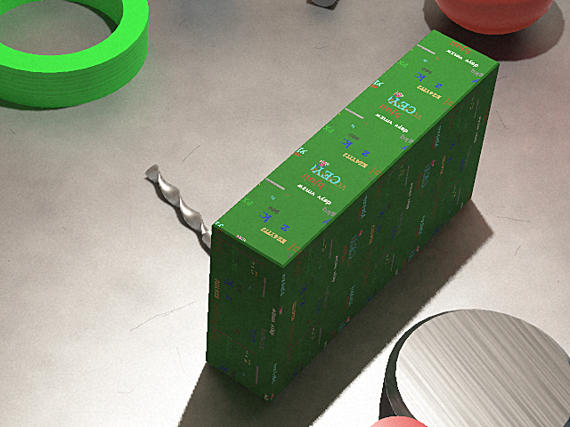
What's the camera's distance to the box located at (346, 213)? 67.0 centimeters
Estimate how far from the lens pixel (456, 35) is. 89.3 centimeters
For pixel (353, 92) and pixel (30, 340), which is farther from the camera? Pixel (353, 92)
